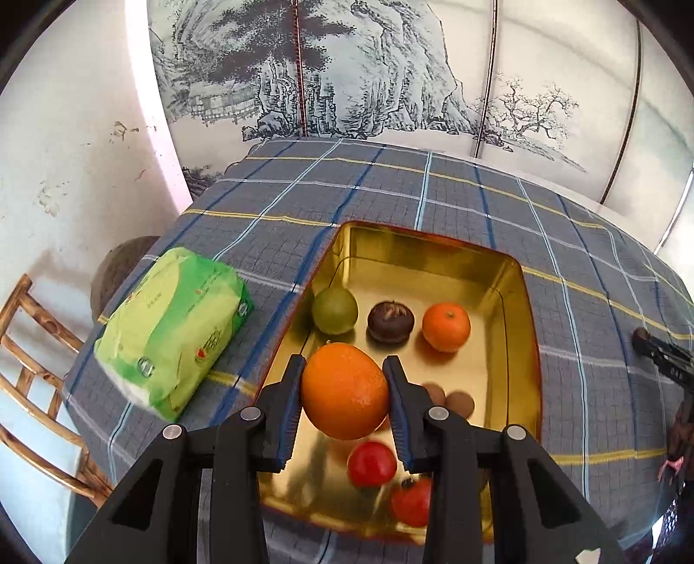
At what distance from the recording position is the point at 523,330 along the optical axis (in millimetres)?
180

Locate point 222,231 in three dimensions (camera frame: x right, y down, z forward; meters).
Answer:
(-0.163, -0.085, 0.324)

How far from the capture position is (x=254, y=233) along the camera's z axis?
1.043 feet

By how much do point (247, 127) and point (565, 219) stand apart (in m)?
0.845

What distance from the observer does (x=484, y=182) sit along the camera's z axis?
42.7 cm

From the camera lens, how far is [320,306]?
0.667 feet

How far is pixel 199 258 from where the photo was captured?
20.4 cm

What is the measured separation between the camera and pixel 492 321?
23.0 cm

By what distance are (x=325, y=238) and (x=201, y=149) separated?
740 millimetres

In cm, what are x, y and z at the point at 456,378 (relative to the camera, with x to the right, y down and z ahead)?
(9.0, 6.7, 19.6)

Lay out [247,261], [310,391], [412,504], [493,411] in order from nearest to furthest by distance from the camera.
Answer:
[310,391], [412,504], [493,411], [247,261]

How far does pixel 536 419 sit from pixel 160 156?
1.158 metres

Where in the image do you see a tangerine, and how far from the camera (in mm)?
(446, 326), 191 mm

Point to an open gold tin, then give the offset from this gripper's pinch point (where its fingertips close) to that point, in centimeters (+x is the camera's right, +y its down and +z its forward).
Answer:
(433, 243), offset (8.3, -8.4, 10.7)

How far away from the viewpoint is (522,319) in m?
0.188

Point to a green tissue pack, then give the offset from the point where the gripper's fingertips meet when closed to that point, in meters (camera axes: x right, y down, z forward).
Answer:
(173, 329), offset (-0.124, -0.010, 0.034)

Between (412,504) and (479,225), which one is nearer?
(412,504)

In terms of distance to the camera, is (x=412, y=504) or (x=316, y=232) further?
(x=316, y=232)

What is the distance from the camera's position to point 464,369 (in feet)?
0.658

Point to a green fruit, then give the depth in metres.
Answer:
(335,310), 0.202 metres

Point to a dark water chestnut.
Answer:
[389, 321]

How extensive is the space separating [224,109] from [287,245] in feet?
2.126

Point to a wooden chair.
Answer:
(49, 322)
